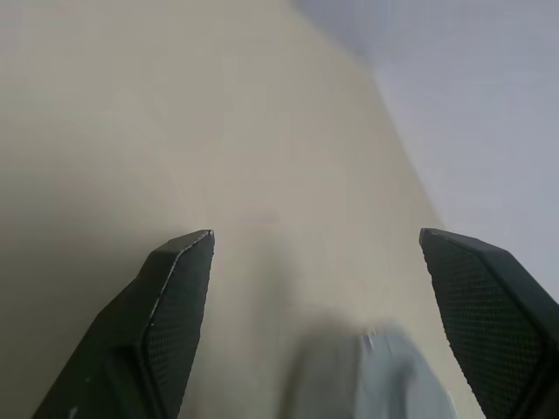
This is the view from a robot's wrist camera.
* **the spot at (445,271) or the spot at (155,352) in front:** the spot at (155,352)
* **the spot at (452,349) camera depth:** 3 inches
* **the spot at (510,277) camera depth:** 3 inches
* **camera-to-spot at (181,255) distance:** 3 inches
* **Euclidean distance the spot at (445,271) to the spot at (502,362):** 1 inch
